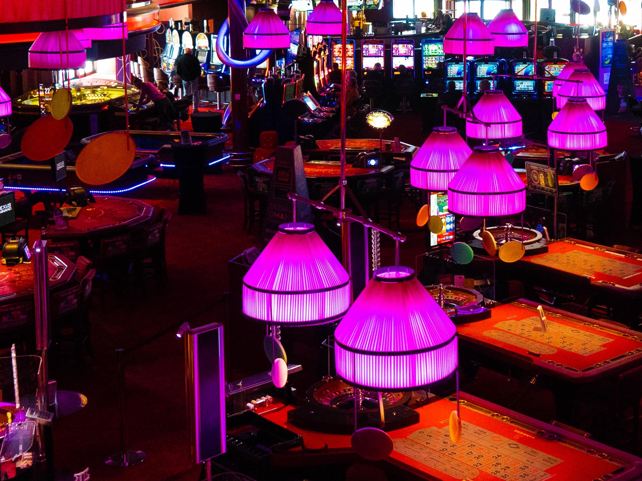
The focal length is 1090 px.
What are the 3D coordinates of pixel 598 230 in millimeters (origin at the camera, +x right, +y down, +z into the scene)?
(3850, -140, 14991)

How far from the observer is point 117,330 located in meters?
12.5

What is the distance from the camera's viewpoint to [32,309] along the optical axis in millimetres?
10701

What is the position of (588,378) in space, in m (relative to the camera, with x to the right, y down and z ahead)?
(2.02, 1.03, 8.30)

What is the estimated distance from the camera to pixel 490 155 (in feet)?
23.8

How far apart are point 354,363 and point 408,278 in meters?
0.44

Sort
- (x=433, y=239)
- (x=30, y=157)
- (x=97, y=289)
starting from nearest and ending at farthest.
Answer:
1. (x=30, y=157)
2. (x=433, y=239)
3. (x=97, y=289)

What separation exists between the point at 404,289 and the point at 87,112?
1722cm

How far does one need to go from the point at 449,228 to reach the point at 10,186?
819 cm

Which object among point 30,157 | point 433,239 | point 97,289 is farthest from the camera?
point 97,289

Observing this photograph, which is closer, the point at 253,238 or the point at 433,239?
the point at 433,239

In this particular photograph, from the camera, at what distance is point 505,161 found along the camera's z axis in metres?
7.22

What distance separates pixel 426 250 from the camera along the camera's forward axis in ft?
40.0

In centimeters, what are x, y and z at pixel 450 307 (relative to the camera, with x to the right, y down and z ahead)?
(117, 59, 985)

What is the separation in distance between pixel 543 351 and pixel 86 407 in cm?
425

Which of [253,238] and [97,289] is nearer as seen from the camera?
[97,289]

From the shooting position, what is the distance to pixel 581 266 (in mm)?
10963

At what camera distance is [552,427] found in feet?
24.1

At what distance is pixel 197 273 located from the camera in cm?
1457

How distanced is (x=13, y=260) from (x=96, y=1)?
9146 millimetres

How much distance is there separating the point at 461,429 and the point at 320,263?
2.68 metres

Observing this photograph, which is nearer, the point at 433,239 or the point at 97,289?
the point at 433,239

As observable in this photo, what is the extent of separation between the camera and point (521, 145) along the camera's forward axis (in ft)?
53.3
